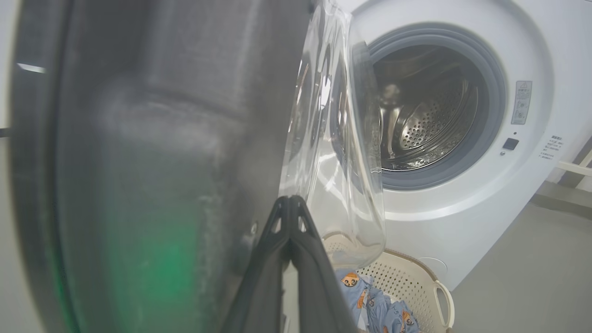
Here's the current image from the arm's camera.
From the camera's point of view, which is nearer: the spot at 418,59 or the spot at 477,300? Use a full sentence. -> Of the spot at 418,59 and the spot at 477,300, nearest the camera position is the spot at 418,59.
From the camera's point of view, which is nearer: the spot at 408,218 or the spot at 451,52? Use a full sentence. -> Of the spot at 408,218 and the spot at 451,52, nearest the camera position is the spot at 451,52.
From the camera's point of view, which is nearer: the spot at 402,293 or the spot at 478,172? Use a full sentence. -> Of the spot at 402,293 and the spot at 478,172, nearest the camera position is the spot at 478,172.
